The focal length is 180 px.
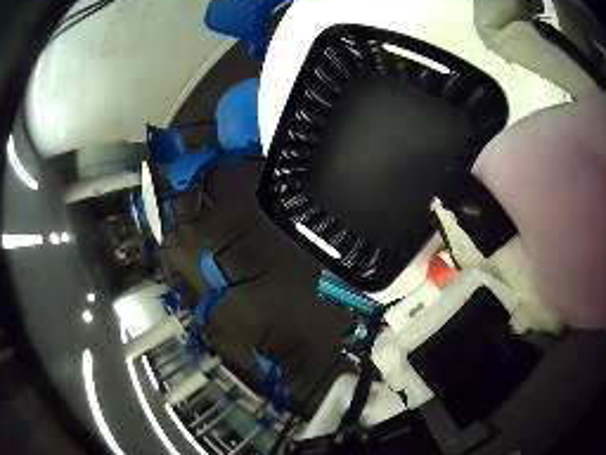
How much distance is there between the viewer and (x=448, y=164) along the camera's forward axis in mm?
235

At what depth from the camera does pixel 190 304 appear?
184.14 inches

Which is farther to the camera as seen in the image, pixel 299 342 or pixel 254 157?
pixel 299 342

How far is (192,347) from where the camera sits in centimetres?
422.6

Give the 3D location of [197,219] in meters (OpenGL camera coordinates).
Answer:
(-1.627, 0.096, -2.584)

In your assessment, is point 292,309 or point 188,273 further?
point 188,273

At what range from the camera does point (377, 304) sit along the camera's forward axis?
49.0cm

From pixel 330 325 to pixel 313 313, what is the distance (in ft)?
0.686

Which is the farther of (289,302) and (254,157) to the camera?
(289,302)

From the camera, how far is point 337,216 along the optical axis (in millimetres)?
399

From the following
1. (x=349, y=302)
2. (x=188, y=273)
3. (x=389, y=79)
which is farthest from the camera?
(x=188, y=273)

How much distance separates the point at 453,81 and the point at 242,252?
2.261 m

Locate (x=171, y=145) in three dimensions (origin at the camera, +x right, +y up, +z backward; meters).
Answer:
(-1.204, 0.684, -1.312)

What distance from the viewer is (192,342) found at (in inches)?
169.21

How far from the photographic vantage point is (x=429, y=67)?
148mm

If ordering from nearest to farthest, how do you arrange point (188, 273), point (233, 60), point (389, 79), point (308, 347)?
point (389, 79) < point (233, 60) < point (308, 347) < point (188, 273)

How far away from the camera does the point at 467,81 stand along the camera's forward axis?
4.68 inches

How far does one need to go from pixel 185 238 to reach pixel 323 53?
12.708 feet

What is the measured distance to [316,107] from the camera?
0.290 meters

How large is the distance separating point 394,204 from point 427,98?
0.697ft

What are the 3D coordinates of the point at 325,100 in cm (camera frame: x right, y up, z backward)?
(3.8, 24.8, -29.7)

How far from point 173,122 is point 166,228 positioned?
212.2 centimetres

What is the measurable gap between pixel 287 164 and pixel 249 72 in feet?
5.878
